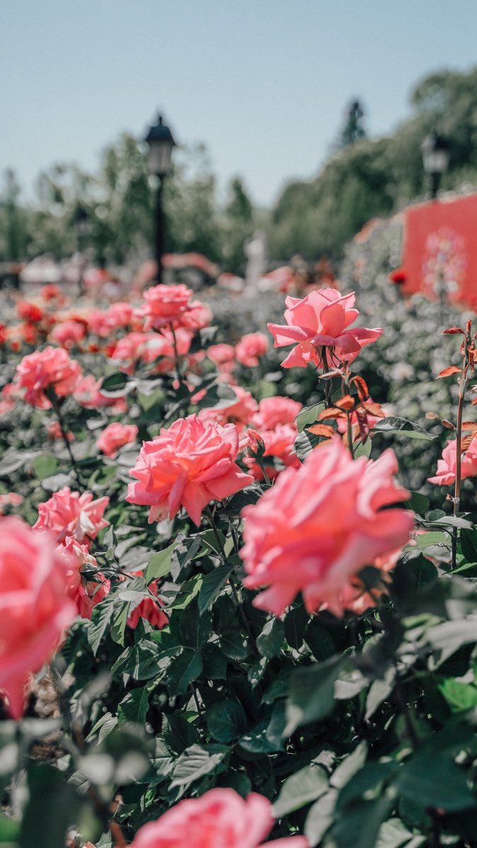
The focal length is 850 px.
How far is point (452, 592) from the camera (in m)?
0.514
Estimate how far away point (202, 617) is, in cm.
72.7
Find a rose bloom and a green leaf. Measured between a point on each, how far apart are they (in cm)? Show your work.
Rose bloom: at (322, 528), depth ≈ 47.2 cm
Green leaf: at (311, 693), depth ≈ 48.7 cm
Offset across the image ≈ 9.6 cm
Depth offset = 48.7 - 47.2 = 1.5 cm
Total distance = sqrt(offset across the image^2 + depth offset^2) = sqrt(9.6^2 + 1.5^2) = 9.7 cm
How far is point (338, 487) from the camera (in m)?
0.466
